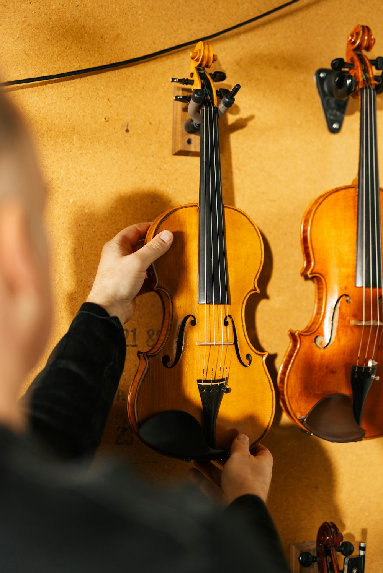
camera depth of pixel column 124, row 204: 37.9 in
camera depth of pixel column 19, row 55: 35.6 in
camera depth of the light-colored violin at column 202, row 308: 33.0 in
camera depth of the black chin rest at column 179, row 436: 31.2 in
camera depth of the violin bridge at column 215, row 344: 32.7 in
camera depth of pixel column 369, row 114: 39.5 in
